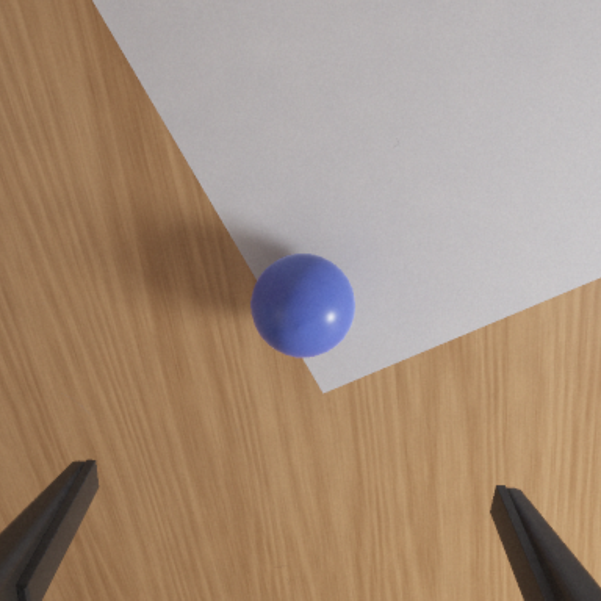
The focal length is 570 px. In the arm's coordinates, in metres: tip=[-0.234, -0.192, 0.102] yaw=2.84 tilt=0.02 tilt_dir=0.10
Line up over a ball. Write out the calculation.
Ball: at (302, 305)
Where the gripper would land: (303, 337)
Gap right in the picture ≈ 0.000 m
Gap up in the picture ≈ 0.011 m
Picture right, in the arm's axes = (cos(yaw), sin(yaw)) = (cos(2.84), sin(2.84)) = (-0.955, 0.297)
Picture up, in the arm's axes = (-sin(yaw), cos(yaw)) = (-0.297, -0.955)
Move = gap right · picture right + gap up · picture up = 0.000 · (-0.955, 0.297) + 0.011 · (-0.297, -0.955) = (-0.003, -0.011) m
Goal = tip + move = (-0.234, -0.192) + (-0.003, -0.011) = (-0.237, -0.203) m
Distance to move = √((-0.003)² + (-0.011)²) = 0.011 m
Lined up before the move (within 0.02 m)? 0.011 < 0.02, so yes
